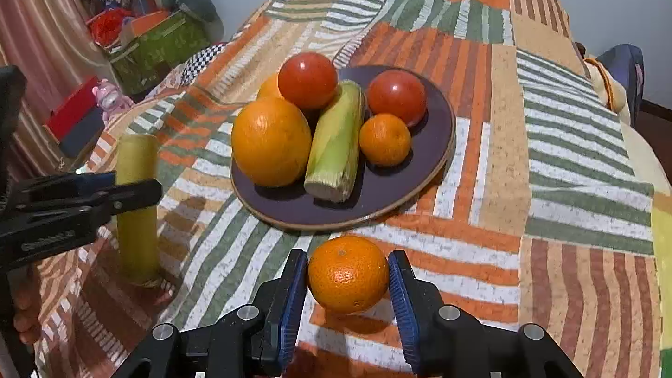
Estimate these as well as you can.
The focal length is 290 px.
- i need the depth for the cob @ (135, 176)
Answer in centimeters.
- 15.6 cm from the camera.
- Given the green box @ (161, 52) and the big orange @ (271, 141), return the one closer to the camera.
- Pretty sure it's the big orange.
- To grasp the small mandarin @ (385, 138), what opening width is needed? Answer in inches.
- 1.5 in
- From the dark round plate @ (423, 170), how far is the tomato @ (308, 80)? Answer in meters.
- About 0.105 m.
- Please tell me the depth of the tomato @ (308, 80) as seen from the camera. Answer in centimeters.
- Roughly 19.9 cm from the viewpoint.
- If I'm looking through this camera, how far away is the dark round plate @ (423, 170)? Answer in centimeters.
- 18.8 cm, roughly.
